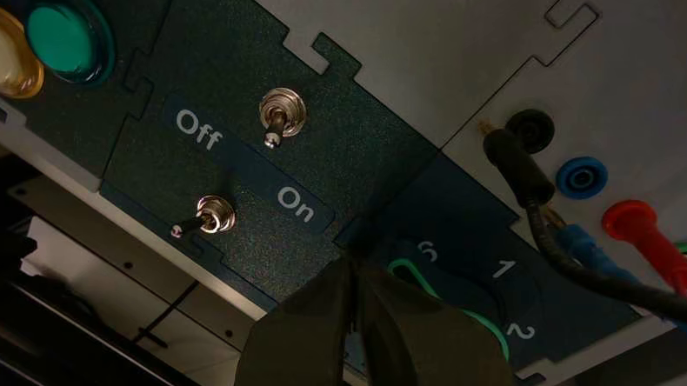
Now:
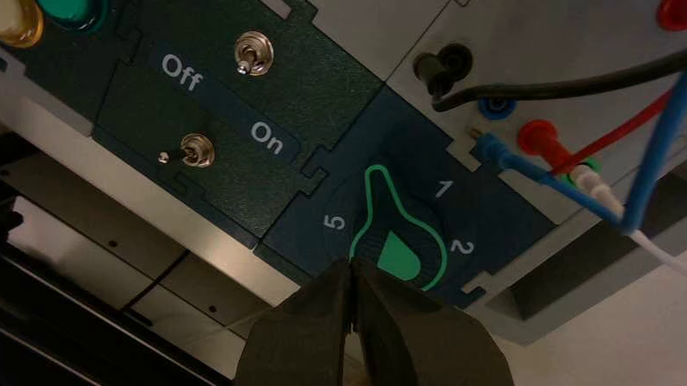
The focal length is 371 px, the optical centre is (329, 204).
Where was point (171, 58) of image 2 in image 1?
[187, 114]
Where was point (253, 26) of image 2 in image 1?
[283, 82]
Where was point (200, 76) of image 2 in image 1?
[219, 135]
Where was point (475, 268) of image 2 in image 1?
[534, 353]
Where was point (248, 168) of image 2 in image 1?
[273, 234]
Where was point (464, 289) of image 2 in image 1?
[520, 374]
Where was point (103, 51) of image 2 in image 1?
[109, 104]
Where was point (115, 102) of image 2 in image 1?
[123, 158]
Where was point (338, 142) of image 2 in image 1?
[380, 212]
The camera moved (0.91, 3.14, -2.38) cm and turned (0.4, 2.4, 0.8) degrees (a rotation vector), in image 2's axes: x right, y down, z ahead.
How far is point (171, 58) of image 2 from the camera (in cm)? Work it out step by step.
Same point in image 1: (187, 114)
Lens distortion: small
With the camera's turn undone = (187, 114) rotated by (-0.4, -2.4, -0.8) degrees = (168, 117)
Shift in y = 117 - 58 = 59 px
Pixels from centre = 117 - 204 = -87 px
Depth = (focal length * move down - pixels from centre * move ahead) / shift = (371 * 3.14 - (-87) * (-2.38)) / 59 = (1164.94 - 207.06) / 59 = 957.88 / 59 = 16.2 cm
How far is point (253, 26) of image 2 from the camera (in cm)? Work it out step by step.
Same point in image 1: (283, 82)
Lens distortion: small
With the camera's turn undone = (283, 82) rotated by (-0.4, -2.4, -0.8) degrees = (266, 85)
Shift in y = 85 - 26 = 59 px
Pixels from centre = 85 - 204 = -119 px
Depth = (focal length * move down - pixels from centre * move ahead) / shift = (371 * 3.14 - (-119) * (-2.38)) / 59 = (1164.94 - 283.22) / 59 = 881.72 / 59 = 14.9 cm
